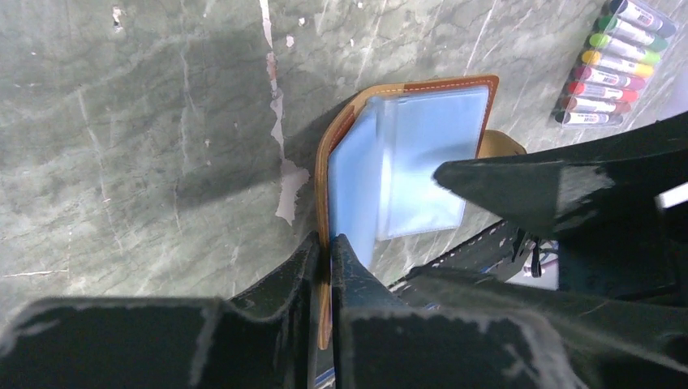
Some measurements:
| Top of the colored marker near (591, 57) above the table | 0.017 m |
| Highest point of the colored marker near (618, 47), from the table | 0.016 m |
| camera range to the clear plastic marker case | 0.292 m |
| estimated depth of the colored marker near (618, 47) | 0.286 m |
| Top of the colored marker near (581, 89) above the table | 0.016 m |
